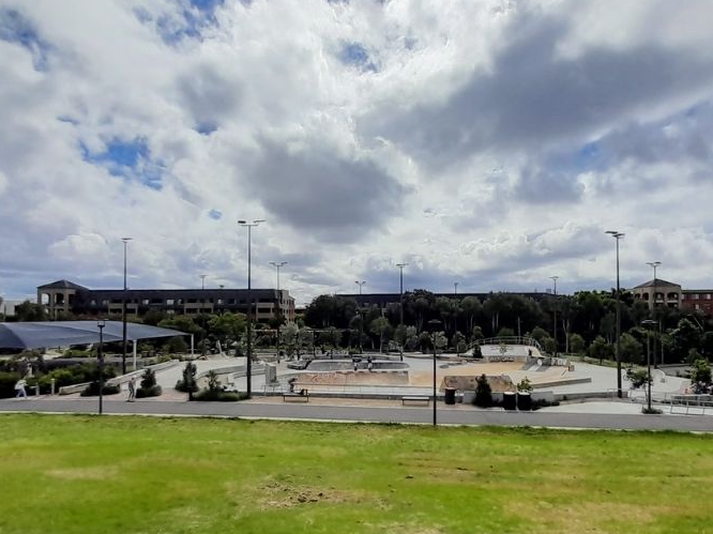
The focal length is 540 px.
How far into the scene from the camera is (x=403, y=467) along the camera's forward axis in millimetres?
17957

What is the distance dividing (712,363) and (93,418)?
7166 centimetres

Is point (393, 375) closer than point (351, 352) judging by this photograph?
Yes

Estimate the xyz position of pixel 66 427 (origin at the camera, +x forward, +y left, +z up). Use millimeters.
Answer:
(25927, 13179, -7538)

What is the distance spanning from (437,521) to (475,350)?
6405 cm

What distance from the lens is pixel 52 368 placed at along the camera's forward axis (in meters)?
50.8

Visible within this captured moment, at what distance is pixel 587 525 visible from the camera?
39.0 feet

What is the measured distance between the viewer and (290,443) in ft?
72.7

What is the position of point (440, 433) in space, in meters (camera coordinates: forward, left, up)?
(24.36, -3.93, -7.80)

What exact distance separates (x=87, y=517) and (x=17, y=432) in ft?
48.5

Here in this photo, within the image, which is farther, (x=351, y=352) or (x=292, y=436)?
(x=351, y=352)

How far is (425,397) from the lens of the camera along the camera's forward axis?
35.4 m

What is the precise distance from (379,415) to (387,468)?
38.8ft

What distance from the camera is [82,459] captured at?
18.6 metres

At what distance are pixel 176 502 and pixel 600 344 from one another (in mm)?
63509

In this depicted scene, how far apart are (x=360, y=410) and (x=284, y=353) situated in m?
48.1

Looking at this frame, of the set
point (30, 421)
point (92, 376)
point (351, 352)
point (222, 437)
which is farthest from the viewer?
point (351, 352)

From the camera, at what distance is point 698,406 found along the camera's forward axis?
3288 cm

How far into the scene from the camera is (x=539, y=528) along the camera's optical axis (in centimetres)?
1172

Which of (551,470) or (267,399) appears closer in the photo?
(551,470)

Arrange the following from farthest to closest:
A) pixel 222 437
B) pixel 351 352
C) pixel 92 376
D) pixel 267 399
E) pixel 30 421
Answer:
1. pixel 351 352
2. pixel 92 376
3. pixel 267 399
4. pixel 30 421
5. pixel 222 437

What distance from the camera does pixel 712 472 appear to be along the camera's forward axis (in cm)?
1741

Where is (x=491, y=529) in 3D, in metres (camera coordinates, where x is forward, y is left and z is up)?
(11.62, -3.06, -5.93)
